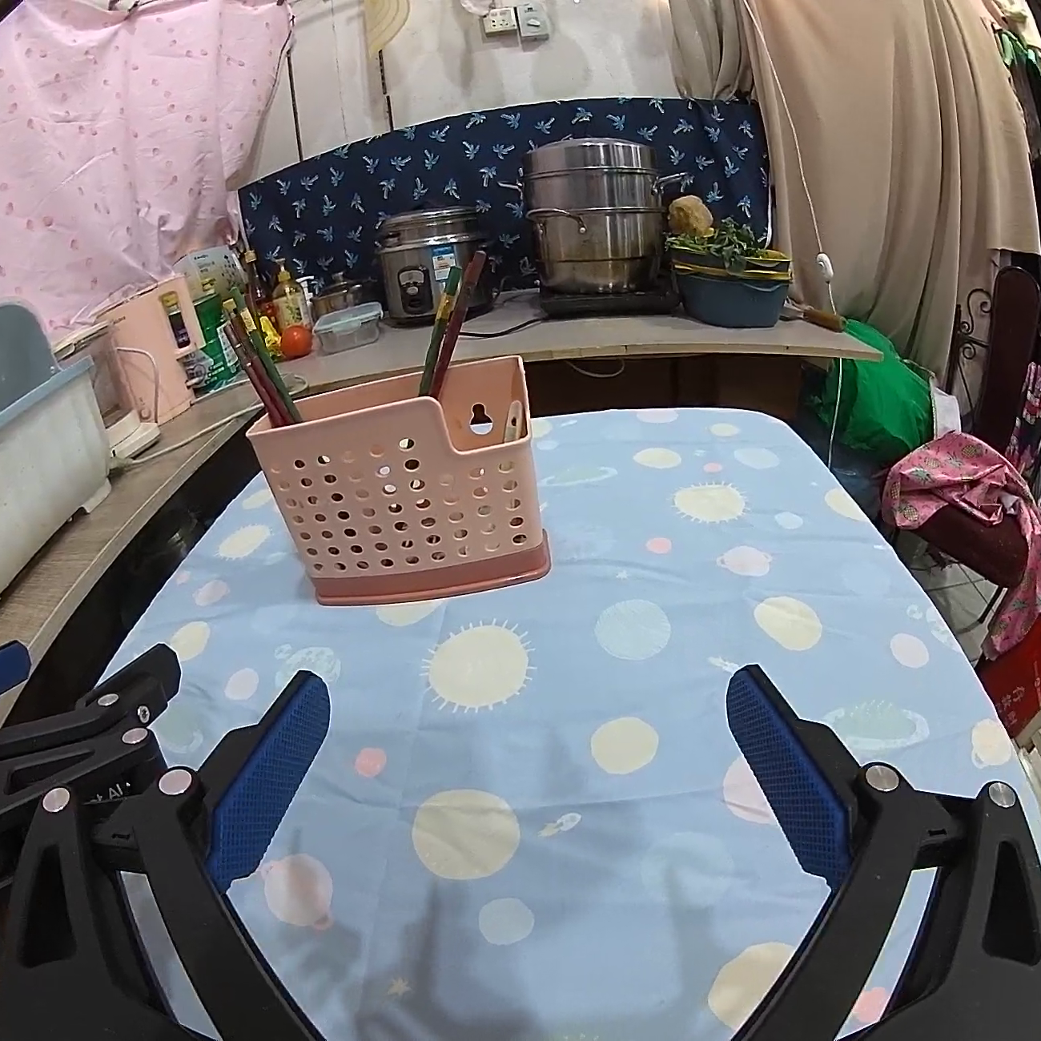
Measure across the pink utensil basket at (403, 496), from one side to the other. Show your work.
True size ≈ 16.0 cm
Edges: (381, 380), (424, 598)
Size in the image = √((424 - 381)² + (598 - 380)²) = 222 px
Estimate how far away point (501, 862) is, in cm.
19.7
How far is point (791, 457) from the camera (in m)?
0.458
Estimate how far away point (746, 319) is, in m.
0.784
